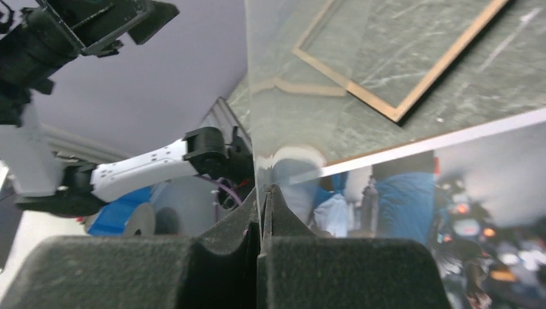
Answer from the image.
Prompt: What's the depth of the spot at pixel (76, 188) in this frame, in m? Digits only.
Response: 0.507

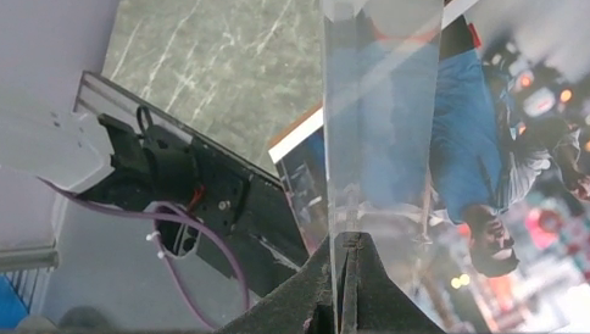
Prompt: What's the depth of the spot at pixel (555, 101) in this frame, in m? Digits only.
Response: 0.389

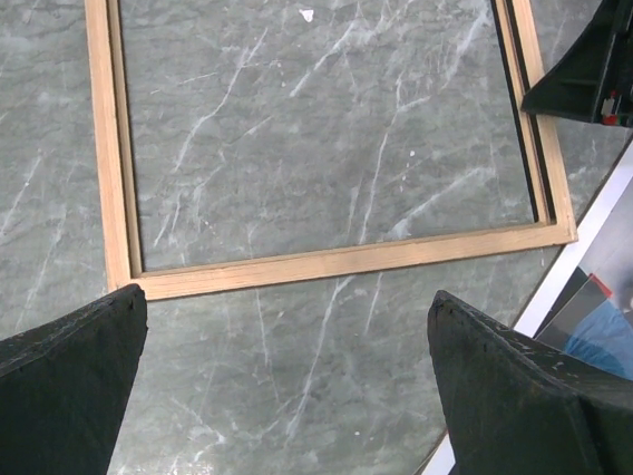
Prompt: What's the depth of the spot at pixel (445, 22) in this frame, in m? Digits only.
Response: 0.392

